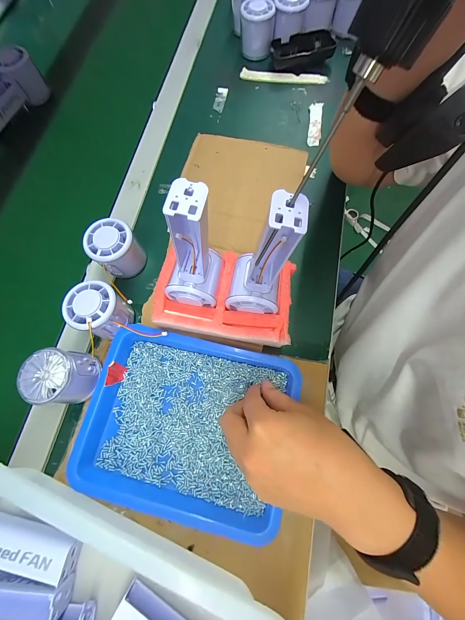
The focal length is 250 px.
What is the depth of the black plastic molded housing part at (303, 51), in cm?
43.0
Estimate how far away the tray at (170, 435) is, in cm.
27.1
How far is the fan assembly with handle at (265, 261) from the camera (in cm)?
22.0
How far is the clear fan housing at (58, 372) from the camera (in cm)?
27.0
